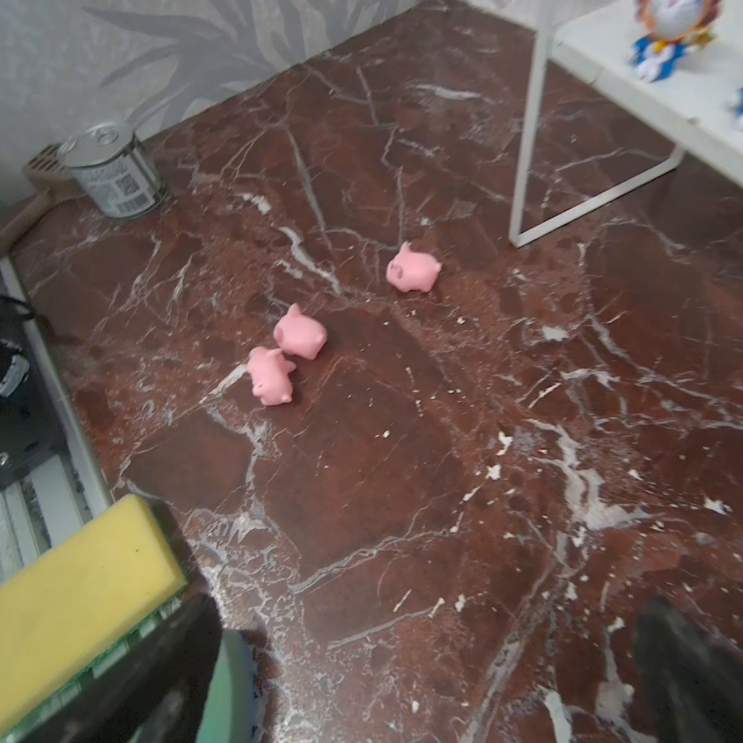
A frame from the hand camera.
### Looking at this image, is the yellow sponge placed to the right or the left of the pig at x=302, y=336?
left

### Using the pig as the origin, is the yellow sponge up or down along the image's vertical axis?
down

